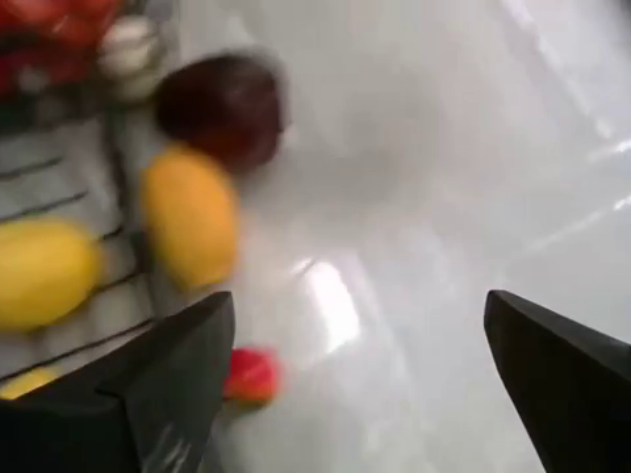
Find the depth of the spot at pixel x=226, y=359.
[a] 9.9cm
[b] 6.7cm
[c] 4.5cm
[a]
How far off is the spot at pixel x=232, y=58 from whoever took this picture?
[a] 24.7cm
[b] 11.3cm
[a]
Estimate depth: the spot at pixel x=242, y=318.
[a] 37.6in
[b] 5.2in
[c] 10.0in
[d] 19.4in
[c]
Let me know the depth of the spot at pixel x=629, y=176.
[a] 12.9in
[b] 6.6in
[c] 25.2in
[a]
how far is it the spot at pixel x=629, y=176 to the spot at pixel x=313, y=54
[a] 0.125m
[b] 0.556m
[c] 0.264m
[c]
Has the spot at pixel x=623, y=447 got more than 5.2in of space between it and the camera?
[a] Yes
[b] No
[b]
